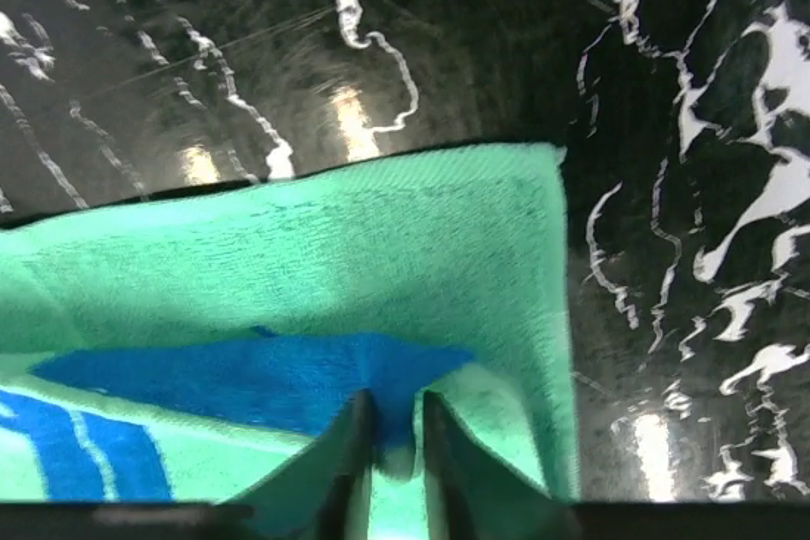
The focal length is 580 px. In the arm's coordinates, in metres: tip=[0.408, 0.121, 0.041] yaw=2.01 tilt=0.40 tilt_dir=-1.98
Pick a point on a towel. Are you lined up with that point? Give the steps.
Towel: at (146, 351)
Spot straight below the gripper: (396, 402)
Gap right in the picture ≈ -0.098 m
Gap up in the picture ≈ -0.018 m (as if seen from straight overhead; perspective puts the point's pixel above the landing spot)
Picture right, in the arm's axes = (cos(yaw), sin(yaw)) = (cos(2.01), sin(2.01)) = (-0.425, 0.905)
Picture up, in the arm's axes = (-sin(yaw), cos(yaw)) = (-0.905, -0.425)
Move = gap right × picture right + gap up × picture up = -0.098 × (-0.425, 0.905) + (-0.018) × (-0.905, -0.425) = (0.058, -0.081) m
Goal = tip + move = (0.408, 0.121) + (0.058, -0.081) = (0.466, 0.040) m
Distance to move = √(0.058² + (-0.081)²) = 0.100 m
Lined up (within 0.02 m)? 0.100 ≥ 0.02, so no
